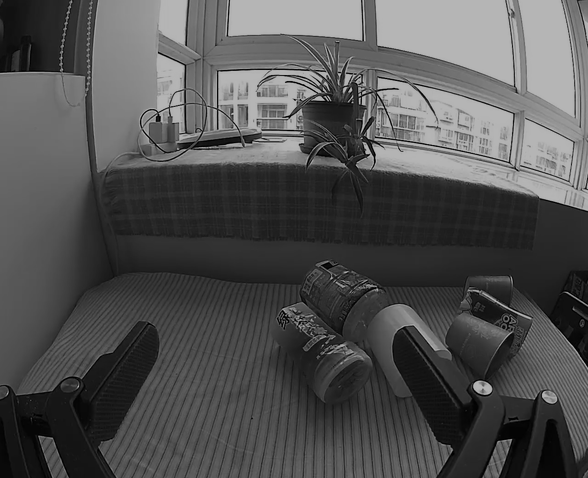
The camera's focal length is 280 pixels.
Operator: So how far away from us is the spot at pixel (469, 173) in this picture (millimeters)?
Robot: 558mm
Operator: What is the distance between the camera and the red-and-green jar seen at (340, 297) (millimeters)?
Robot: 331mm
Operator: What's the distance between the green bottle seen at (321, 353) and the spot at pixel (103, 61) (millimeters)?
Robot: 632mm
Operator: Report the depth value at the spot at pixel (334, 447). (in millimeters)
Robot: 214mm
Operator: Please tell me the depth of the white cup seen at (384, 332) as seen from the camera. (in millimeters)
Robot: 300mm
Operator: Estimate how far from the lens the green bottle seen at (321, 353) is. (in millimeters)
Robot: 260mm
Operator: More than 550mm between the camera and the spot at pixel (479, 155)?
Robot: Yes
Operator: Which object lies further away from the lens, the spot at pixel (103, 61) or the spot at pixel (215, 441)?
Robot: The spot at pixel (103, 61)
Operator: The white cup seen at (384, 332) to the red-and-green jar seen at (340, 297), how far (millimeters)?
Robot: 68mm
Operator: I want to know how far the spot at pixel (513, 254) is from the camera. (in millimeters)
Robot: 511mm
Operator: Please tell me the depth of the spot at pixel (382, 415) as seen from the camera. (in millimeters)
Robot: 248mm
